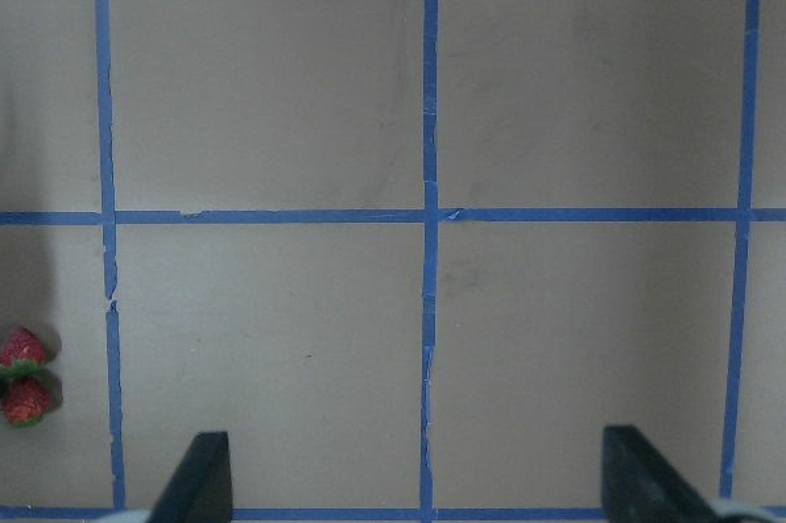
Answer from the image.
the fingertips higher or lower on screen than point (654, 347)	lower
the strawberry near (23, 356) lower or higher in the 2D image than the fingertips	higher
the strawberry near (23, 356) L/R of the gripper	left
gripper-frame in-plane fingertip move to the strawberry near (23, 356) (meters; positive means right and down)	[-0.266, 0.069]
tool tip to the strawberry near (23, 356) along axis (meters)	0.277
